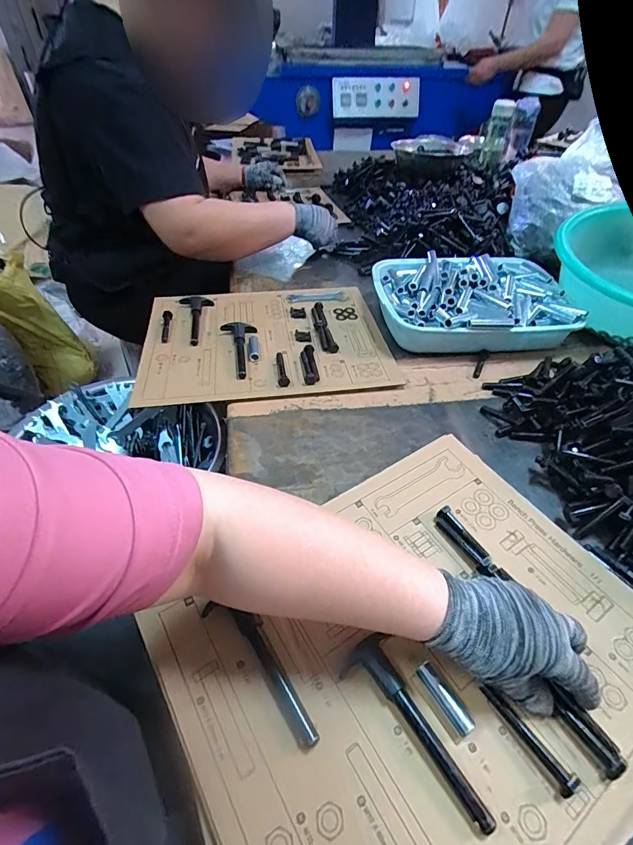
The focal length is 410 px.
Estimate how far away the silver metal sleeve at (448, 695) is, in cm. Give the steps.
Edges: (422, 663), (469, 735)
Actual size parallel to the image plane ≈ 6.4 cm
Size in the image = √((469 − 422)² + (735 − 663)²) = 86 px
Depth = focal length × actual size ÷ size in the image = 410 × 6.4 ÷ 86 = 30.5 cm
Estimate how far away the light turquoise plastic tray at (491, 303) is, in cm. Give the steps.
Edges: (380, 310), (582, 310)
Actual size parallel to the image plane ≈ 34.0 cm
Size in the image = 582 − 380 = 202 px
Depth = focal length × actual size ÷ size in the image = 410 × 34.0 ÷ 202 = 69.0 cm
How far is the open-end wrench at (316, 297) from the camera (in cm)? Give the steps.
Edges: (286, 298), (347, 295)
Actual size parallel to the image plane ≈ 11.4 cm
Size in the image = √((347 − 286)² + (298 − 295)²) = 61 px
Depth = focal length × actual size ÷ size in the image = 410 × 11.4 ÷ 61 = 76.6 cm
